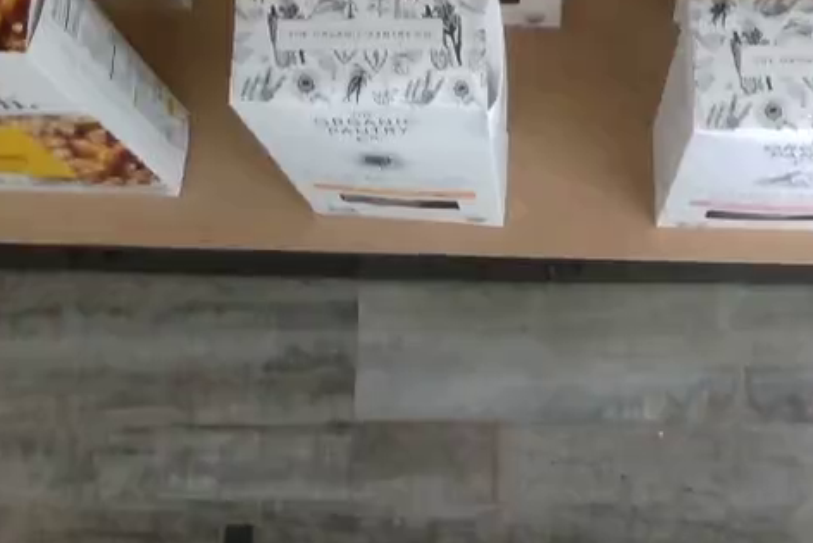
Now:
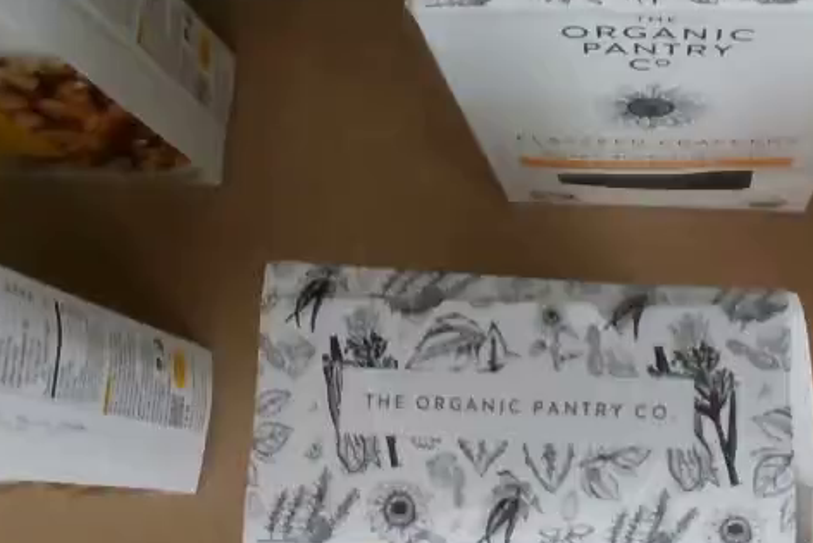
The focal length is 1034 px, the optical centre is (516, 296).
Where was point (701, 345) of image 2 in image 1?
[445, 2]
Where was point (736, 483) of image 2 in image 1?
[460, 64]
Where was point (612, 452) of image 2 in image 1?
[404, 51]
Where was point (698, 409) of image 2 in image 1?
[443, 31]
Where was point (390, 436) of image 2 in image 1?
[300, 49]
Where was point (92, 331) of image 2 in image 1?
[128, 55]
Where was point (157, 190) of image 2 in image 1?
[149, 12]
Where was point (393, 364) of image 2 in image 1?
[302, 16]
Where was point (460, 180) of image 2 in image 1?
hidden
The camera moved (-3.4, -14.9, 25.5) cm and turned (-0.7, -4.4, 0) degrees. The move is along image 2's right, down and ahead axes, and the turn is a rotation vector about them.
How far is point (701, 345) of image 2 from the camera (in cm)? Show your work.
Same point in image 1: (445, 2)
Lens distortion: small
Corrected for the turn = (445, 2) rotated by (0.7, 4.4, 0) degrees = (524, -11)
Parallax in y = -11 - 345 = -356 px
Pixels from centre = -11 - 296 = -307 px
Depth = (focal length × move down - pixels from centre × move ahead) / parallax = (1034 × (-14.9) - (-307) × 25.5) / (-356) = (-15406.6 - (-7828.5)) / (-356) = -7578.1 / (-356) = 21.3 cm
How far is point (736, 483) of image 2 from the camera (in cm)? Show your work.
Same point in image 1: (460, 64)
Lens distortion: small
Corrected for the turn = (460, 64) rotated by (0.7, 4.4, 0) degrees = (539, 51)
Parallax in y = 51 - 483 = -432 px
Pixels from centre = 51 - 296 = -245 px
Depth = (focal length × move down - pixels from centre × move ahead) / parallax = (1034 × (-14.9) - (-245) × 25.5) / (-432) = (-15406.6 - (-6247.5)) / (-432) = -9159.1 / (-432) = 21.2 cm
